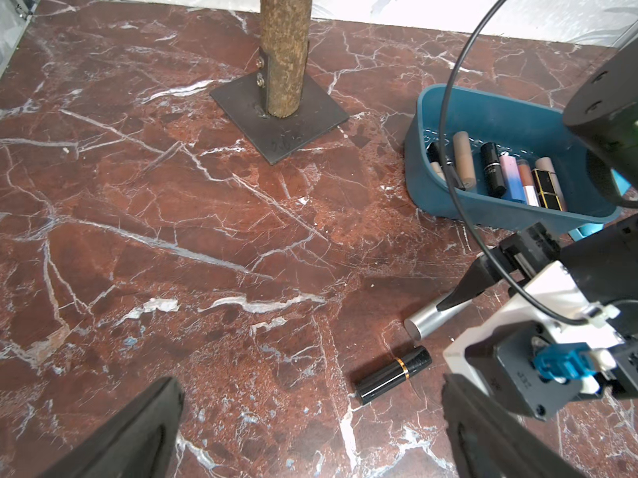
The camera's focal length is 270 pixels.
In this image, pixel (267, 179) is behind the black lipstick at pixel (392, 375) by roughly 8 cm.
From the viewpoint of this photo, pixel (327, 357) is 26 cm away.
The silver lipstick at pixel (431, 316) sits 27 cm from the camera.
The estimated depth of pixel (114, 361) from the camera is 23 cm.
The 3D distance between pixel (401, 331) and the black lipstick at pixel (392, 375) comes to 5 cm.
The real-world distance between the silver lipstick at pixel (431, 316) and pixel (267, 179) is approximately 23 cm.
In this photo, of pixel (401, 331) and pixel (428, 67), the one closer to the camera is pixel (401, 331).
